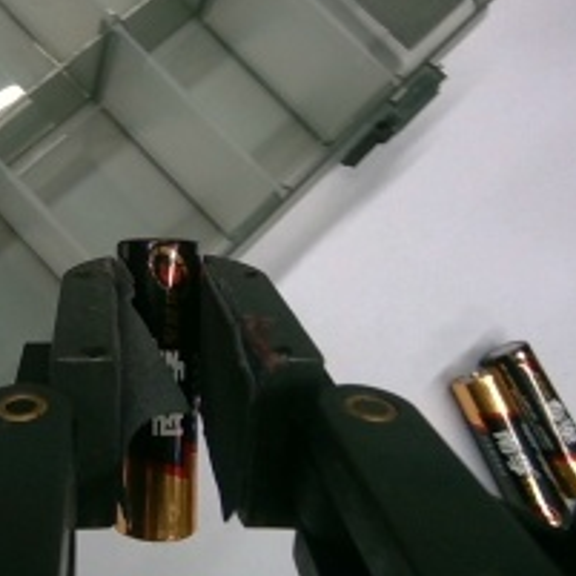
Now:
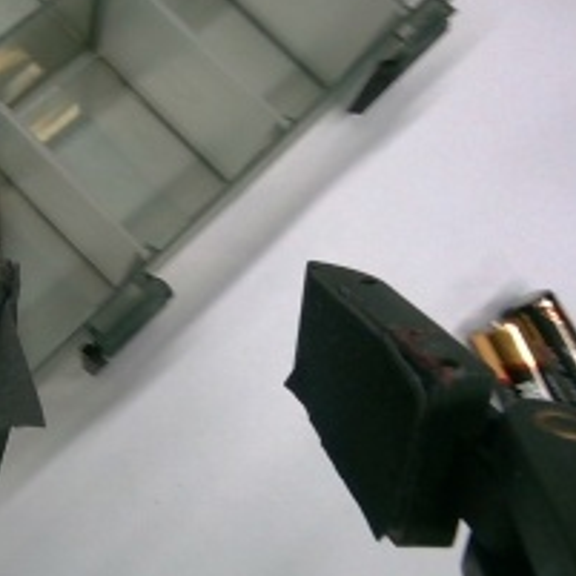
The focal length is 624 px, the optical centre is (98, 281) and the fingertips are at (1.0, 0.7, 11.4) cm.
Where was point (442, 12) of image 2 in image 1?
[434, 78]
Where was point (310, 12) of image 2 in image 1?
[307, 71]
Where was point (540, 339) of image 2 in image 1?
[515, 388]
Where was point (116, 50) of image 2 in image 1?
[118, 103]
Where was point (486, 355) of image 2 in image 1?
[465, 403]
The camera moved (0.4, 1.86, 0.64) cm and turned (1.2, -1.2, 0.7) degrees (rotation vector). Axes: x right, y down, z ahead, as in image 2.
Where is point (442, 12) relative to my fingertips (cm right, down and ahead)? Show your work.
Match in image 1: (434, 78)
Lens distortion: small
With the camera's turn undone = (434, 78) rotated by (-1.2, 1.2, -0.7) degrees = (446, 86)
Parallax in y = 86 - 12 = 74 px
Pixels from centre = 86 - 281 = -195 px
Depth = (focal length × move down - pixels from centre × move ahead) / parallax = (624 × 1.86 - (-195) × 0.64) / 74 = (1160.64 - (-124.8)) / 74 = 1285.44 / 74 = 17.4 cm
Right of the camera ≈ 9.8 cm
Down from the camera ≈ -7.5 cm
Offset = (right, down, depth) - fingertips = (9.8, -7.5, 17.4) - (1.0, 0.7, 11.4) = (8.8, -8.2, 6.0) cm
Between the fingers? no
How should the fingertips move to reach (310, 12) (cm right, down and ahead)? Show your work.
Match in image 1: (307, 71)
Lens distortion: small
With the camera's turn undone = (307, 71) rotated by (-1.2, 1.2, -0.7) degrees = (318, 81)
Parallax in y = 81 - 12 = 69 px
Pixels from centre = 81 - 281 = -200 px
Depth = (focal length × move down - pixels from centre × move ahead) / parallax = (624 × 1.86 - (-200) × 0.64) / 69 = (1160.64 - (-128)) / 69 = 1288.64 / 69 = 18.7 cm
Right of the camera = (x - centre x) × depth / focal length = (310 - 98) × 18.7 / 624 = 6.4 cm
Down from the camera = (y - centre y) × depth / focal length = (12 - 281) × 18.7 / 624 = -8.1 cm
Offset = (right, down, depth) - fingertips = (6.4, -8.1, 18.7) - (1.0, 0.7, 11.4) = (5.4, -8.8, 7.3) cm
Between the fingers? no
